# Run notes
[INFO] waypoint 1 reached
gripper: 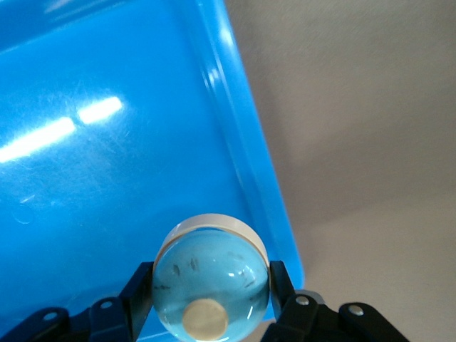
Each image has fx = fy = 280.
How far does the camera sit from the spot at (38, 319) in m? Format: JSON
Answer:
{"value_m": 0.100}
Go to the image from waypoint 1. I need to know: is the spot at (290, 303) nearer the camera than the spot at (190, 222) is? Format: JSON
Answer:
{"value": true}
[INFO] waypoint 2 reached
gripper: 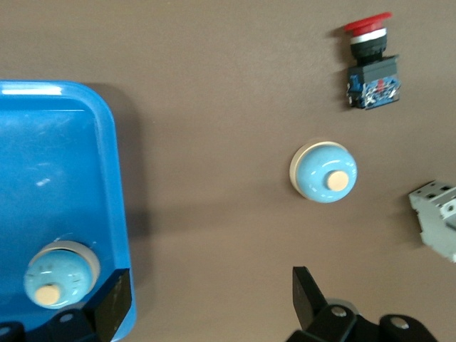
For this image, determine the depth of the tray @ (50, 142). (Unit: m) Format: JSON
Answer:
{"value_m": 0.255}
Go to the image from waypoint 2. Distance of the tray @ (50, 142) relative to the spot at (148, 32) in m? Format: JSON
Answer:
{"value_m": 0.136}
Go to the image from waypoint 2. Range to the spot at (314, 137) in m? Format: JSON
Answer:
{"value_m": 0.285}
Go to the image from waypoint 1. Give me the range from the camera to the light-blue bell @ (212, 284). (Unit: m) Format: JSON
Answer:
{"value_m": 0.120}
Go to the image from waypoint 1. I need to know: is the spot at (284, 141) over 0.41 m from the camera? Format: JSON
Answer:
{"value": false}
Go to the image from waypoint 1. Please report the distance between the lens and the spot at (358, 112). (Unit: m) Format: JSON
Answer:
{"value_m": 0.192}
